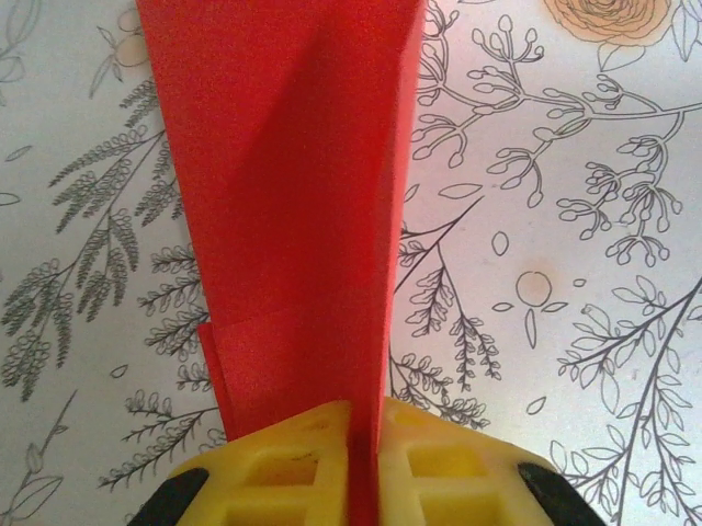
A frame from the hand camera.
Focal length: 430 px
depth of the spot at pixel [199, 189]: 11.1 centimetres
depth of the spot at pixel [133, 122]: 11.8 centimetres
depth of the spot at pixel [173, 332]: 10.3 centimetres
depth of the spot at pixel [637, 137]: 11.7 centimetres
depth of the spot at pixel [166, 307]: 10.5 centimetres
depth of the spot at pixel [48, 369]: 10.1 centimetres
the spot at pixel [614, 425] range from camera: 9.8 centimetres
